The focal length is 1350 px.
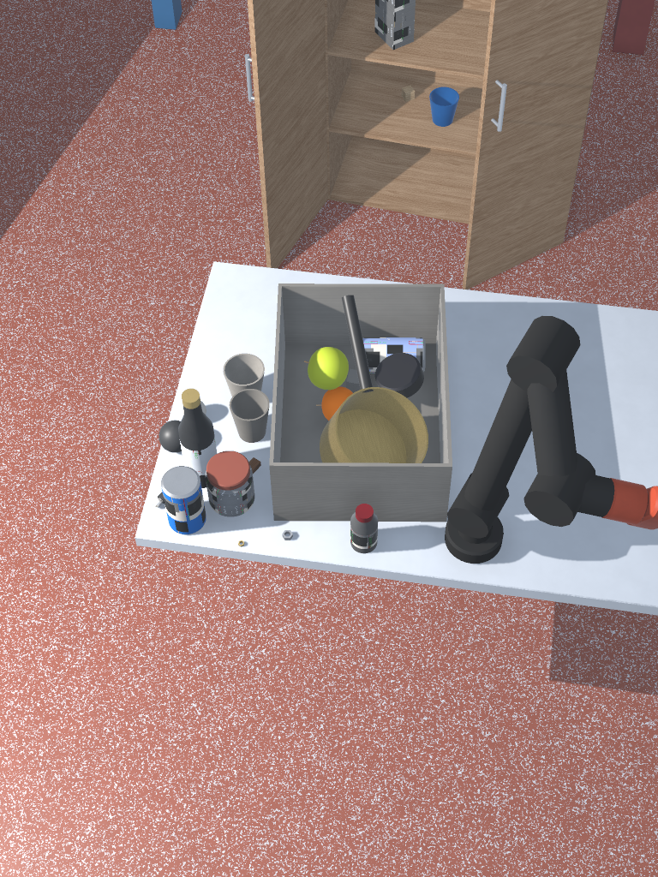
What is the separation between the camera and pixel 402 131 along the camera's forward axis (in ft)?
12.157

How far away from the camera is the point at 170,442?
239.8cm

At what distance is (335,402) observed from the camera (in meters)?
2.419

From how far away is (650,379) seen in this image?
252.3 cm

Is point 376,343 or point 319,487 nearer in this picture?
point 319,487

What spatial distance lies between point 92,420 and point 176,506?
4.195 ft

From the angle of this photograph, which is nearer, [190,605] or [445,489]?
[445,489]

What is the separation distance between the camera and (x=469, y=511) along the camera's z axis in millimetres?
2184

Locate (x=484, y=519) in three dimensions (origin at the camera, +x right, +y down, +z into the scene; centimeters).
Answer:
(25.2, 13.1, 218.7)

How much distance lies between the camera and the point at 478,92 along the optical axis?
3.794 meters

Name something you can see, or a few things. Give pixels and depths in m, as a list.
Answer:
- cup (250, 414): 2.462 m
- can (183, 499): 2.245 m

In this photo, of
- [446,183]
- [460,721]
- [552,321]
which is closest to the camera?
[552,321]

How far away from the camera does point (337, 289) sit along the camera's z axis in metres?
2.447

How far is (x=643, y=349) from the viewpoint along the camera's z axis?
2.567m

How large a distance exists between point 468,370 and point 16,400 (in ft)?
4.776

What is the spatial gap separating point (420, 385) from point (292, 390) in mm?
246

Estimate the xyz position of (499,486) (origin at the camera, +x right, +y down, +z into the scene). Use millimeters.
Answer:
(267, 75, 2123)

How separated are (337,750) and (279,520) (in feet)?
2.667
